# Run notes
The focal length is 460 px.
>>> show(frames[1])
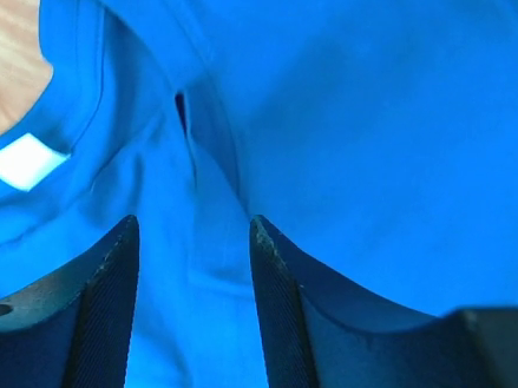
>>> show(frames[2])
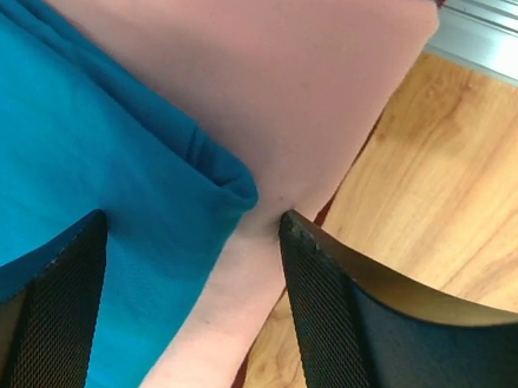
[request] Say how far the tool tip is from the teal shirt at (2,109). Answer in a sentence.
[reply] Right now, the teal shirt at (2,109) is 77 mm from the gripper tips.
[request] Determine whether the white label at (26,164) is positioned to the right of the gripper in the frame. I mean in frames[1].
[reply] no
